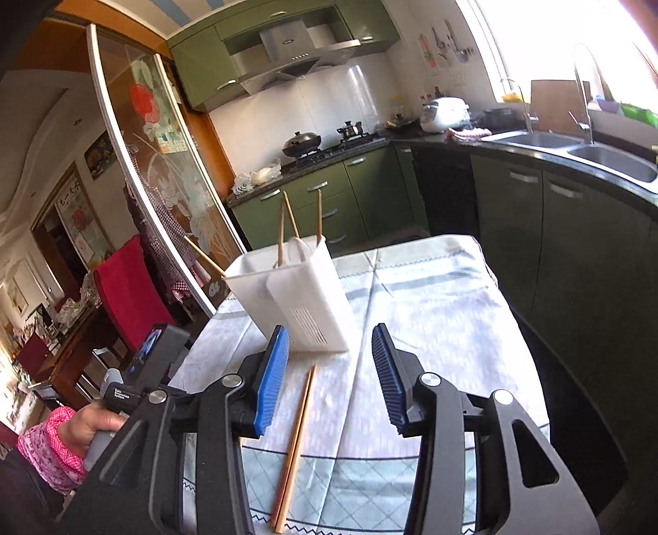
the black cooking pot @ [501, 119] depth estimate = 0.927 m.
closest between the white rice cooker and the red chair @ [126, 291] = The red chair.
